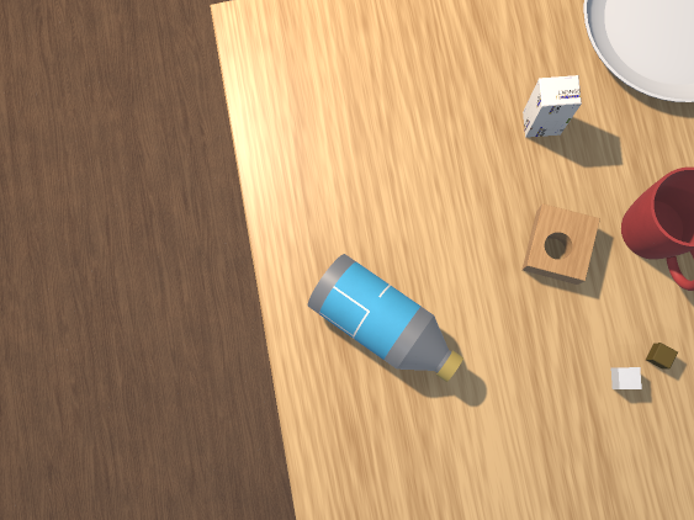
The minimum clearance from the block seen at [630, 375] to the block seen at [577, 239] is 9.3 cm.
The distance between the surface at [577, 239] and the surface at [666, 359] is 15.0 cm.
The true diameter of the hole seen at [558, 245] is 2.9 cm.
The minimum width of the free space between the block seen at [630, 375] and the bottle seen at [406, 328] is 15.7 cm.
